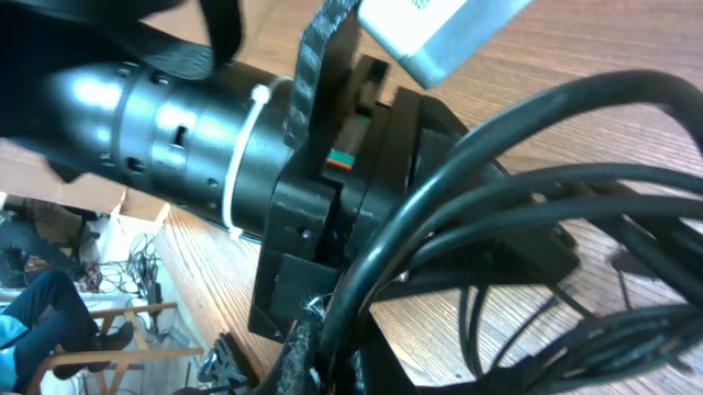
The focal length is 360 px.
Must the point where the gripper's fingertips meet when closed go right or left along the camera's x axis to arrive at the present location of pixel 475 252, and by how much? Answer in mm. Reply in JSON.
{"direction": "right", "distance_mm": 44}

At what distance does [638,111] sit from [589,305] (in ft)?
0.65

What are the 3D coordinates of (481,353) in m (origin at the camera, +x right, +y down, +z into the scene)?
(0.142, 0.169, 0.378)

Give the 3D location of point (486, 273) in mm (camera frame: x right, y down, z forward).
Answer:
(49, 28, 126)

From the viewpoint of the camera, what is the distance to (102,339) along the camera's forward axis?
1930 millimetres

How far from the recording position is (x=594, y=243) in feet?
1.12

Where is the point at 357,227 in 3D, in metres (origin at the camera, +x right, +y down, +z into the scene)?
(0.002, 0.007, 0.080)

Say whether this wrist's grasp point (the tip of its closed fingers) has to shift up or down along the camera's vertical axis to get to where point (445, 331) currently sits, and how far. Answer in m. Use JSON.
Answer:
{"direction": "down", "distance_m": 0.121}

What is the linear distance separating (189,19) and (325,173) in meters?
0.82

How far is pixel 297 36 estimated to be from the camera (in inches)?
29.14

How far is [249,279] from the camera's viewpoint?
2.083 ft

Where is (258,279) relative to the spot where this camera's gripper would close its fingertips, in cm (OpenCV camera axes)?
(-2.2, -1.4, -0.6)

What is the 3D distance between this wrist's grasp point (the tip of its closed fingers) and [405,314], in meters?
0.37

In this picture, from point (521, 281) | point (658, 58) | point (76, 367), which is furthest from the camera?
point (76, 367)

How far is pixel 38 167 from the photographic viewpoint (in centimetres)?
69.3

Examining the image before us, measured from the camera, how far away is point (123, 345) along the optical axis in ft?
6.48

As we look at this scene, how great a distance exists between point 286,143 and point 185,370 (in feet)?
7.65

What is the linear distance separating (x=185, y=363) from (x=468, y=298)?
6.905ft

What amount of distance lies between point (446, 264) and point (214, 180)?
8.0 cm

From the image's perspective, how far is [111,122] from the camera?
0.10 metres

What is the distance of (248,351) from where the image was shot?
0.59m

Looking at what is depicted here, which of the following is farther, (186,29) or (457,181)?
(186,29)

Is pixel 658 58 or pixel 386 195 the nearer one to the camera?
pixel 386 195

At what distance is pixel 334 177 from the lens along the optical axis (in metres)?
0.08

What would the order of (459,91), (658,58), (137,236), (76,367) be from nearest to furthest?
(658,58), (459,91), (76,367), (137,236)

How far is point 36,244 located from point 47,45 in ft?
13.36

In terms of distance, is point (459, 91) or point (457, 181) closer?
point (457, 181)
